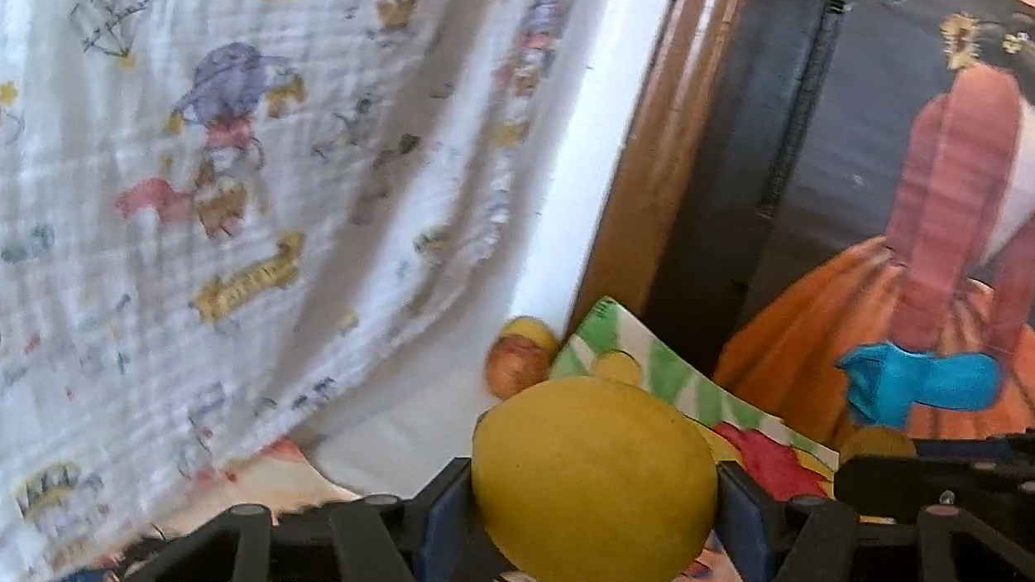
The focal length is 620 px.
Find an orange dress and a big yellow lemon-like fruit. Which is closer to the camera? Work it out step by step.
Orange dress: at (903, 289), depth ≈ 77.4 cm
Big yellow lemon-like fruit: at (596, 483), depth ≈ 12.3 cm
Depths: 12.3 < 77.4
Answer: big yellow lemon-like fruit
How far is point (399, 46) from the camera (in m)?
0.29
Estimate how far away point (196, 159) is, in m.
0.21
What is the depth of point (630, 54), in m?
0.61
